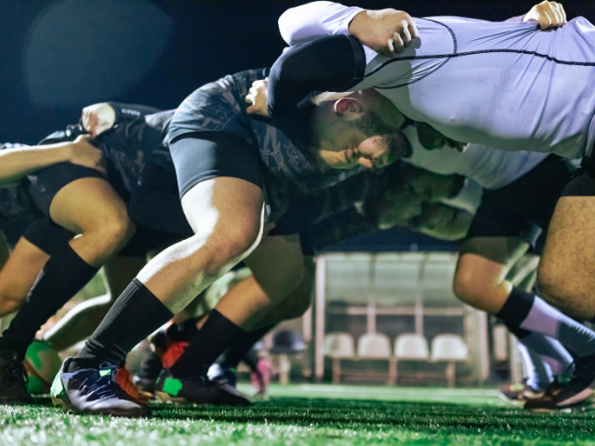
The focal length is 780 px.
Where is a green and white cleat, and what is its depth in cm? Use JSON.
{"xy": [94, 392], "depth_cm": 189.0}
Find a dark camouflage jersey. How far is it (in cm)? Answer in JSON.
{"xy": [256, 132], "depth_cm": 238.3}
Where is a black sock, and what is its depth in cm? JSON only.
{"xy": [123, 327], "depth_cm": 192.2}
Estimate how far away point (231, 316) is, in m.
2.763
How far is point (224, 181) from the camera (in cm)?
209.6
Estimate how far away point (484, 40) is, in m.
1.987
